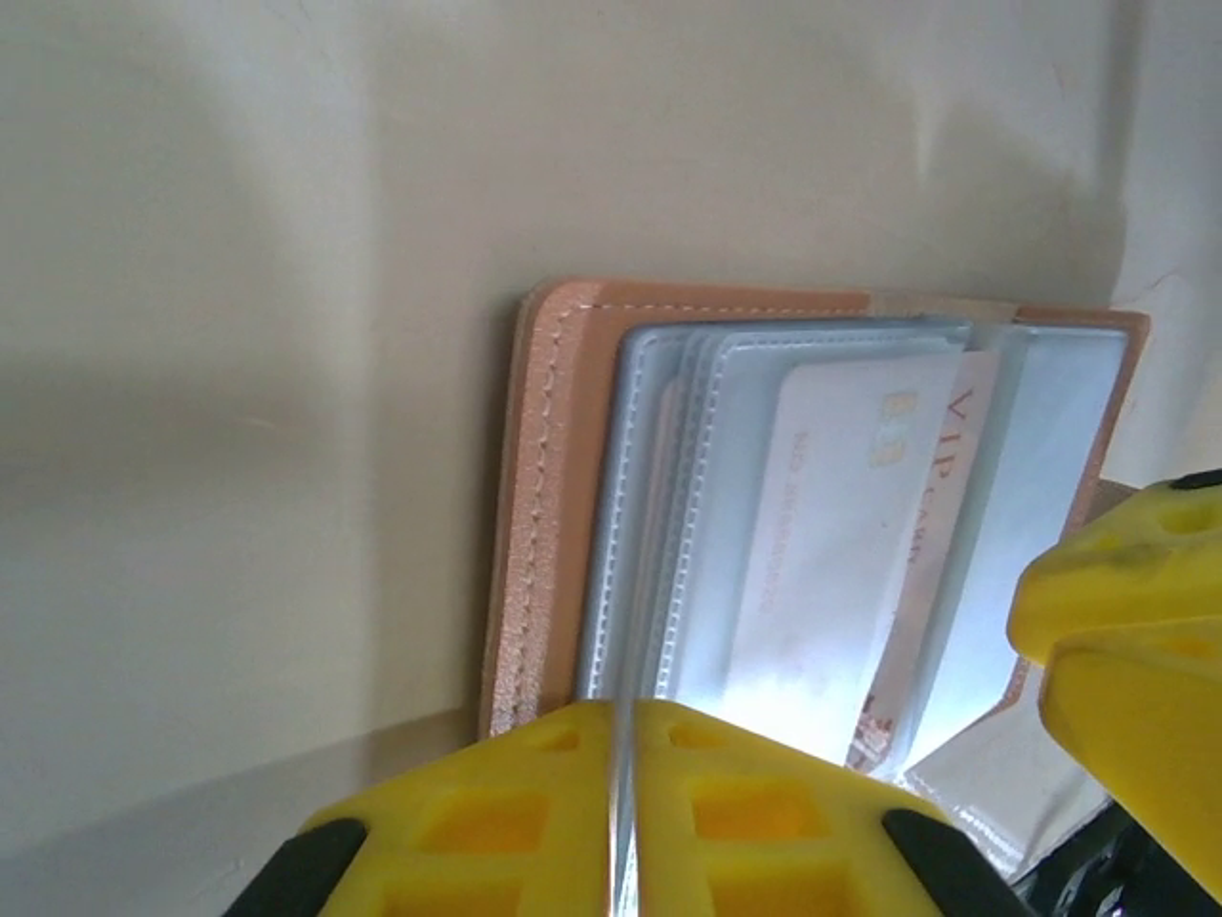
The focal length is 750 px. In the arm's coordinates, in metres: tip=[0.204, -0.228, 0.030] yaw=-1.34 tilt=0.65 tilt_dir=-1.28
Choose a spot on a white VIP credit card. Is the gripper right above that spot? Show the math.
White VIP credit card: at (860, 425)
Going straight down, the gripper lands at: (558, 674)
Error right in the picture ≈ 0.042 m
Error up in the picture ≈ 0.030 m
Picture right, in the arm's axes = (cos(yaw), sin(yaw)) = (cos(-1.34), sin(-1.34)) = (0.229, -0.973)
Picture up, in the arm's axes = (-sin(yaw), cos(yaw)) = (0.973, 0.229)
Move = error right × picture right + error up × picture up = 0.042 × (0.229, -0.973) + 0.030 × (0.973, 0.229) = (0.039, -0.034) m
Goal = tip + move = (0.204, -0.228) + (0.039, -0.034) = (0.243, -0.262) m
Length of the move = √(0.039² + (-0.034)²) = 0.052 m
Lined up (within 0.02 m)? 0.052 ≥ 0.02, so no
